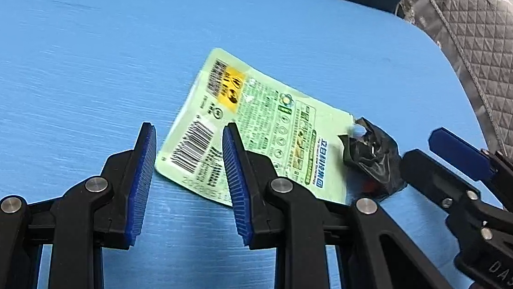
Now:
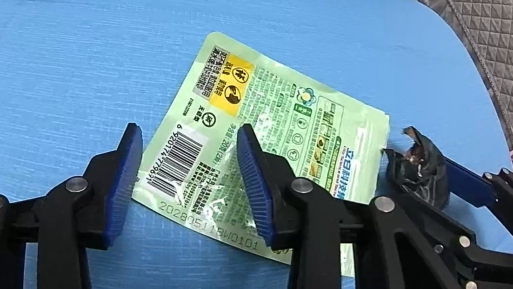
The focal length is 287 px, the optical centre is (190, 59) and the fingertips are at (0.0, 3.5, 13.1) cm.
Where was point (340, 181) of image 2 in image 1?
[318, 164]
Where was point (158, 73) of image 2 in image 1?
[172, 77]
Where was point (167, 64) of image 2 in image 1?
[179, 70]
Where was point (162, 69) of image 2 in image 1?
[175, 74]
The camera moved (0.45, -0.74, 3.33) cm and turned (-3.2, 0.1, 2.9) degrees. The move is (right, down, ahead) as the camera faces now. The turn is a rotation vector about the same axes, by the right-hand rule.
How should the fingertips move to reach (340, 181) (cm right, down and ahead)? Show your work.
Same point in image 1: (318, 164)
Lens distortion: too large to triangulate
Estimated depth ≈ 12.6 cm
Right of the camera ≈ 7.8 cm
Down from the camera ≈ 6.4 cm
Offset = (right, down, depth) - fingertips = (7.8, 6.4, 12.6) - (0.0, 3.5, 13.1) = (7.8, 2.9, -0.5) cm
Is that point where the fingertips would close? no
